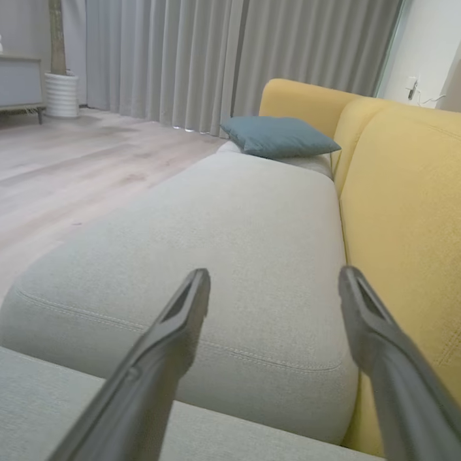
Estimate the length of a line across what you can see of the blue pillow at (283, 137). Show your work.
Physical span: about 45.9 cm
Opposite edges: (230, 137), (328, 137)
Span in the image = 328 - 230 = 98 px
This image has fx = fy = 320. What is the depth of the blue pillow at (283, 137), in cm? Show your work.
Distance = focal length * physical span / span in the image = 320 * 45.9 / 98 = 149.9 cm
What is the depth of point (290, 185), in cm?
107.3
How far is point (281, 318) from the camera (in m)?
0.484
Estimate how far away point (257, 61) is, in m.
3.134
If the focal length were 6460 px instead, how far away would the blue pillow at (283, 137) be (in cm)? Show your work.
Distance = focal length * physical span / span in the image = 6460 * 45.9 / 98 = 3025.7 cm
